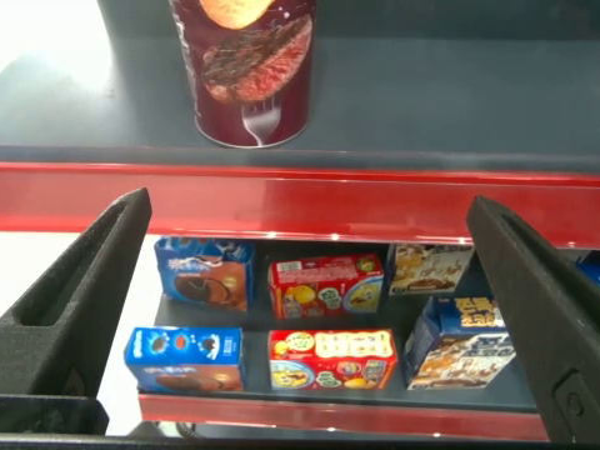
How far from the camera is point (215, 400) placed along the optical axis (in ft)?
1.521

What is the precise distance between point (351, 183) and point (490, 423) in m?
0.438

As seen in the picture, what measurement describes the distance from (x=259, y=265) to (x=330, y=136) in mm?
360

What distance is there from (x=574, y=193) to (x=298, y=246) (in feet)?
1.232

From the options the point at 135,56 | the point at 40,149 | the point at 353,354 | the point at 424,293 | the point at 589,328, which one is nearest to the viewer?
the point at 589,328

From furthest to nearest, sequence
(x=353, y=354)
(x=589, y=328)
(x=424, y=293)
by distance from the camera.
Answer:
(x=424, y=293) → (x=353, y=354) → (x=589, y=328)

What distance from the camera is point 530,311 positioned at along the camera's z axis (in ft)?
0.318

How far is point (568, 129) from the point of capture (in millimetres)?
234

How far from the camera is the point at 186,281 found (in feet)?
1.709

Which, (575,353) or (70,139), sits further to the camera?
(70,139)

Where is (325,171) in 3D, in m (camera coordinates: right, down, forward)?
(0.013, -0.027, 0.207)

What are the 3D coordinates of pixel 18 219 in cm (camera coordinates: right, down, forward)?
(-15.8, -0.3, 21.8)

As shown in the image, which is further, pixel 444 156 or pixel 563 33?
pixel 563 33

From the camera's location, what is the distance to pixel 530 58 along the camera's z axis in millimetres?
284

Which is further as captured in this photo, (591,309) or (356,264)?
(356,264)

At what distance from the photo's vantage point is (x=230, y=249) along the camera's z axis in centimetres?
50.5

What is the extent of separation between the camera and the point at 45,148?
208 mm

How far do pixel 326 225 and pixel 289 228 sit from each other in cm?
2.0

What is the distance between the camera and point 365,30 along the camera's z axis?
0.978 ft

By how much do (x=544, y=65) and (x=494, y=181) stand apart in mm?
123

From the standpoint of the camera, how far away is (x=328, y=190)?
0.210 m

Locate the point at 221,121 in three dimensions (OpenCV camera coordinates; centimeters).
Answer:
(-3.9, -5.2, 20.3)
